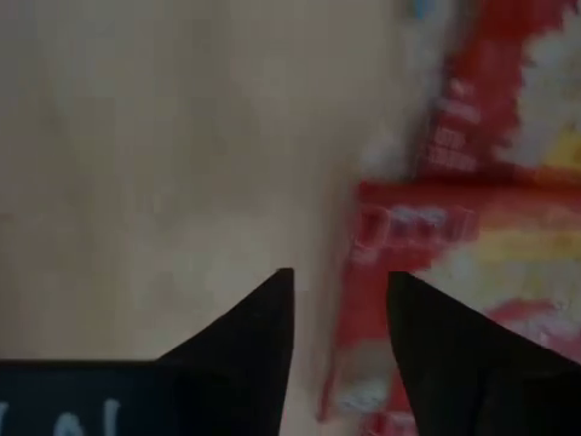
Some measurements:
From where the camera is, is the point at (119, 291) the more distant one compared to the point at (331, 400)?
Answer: No
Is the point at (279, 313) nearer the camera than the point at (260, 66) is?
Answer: Yes
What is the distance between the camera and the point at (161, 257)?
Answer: Roughly 148 millimeters
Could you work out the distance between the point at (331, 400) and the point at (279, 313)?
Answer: Roughly 128 millimeters
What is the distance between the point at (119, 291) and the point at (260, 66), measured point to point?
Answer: Roughly 96 millimeters
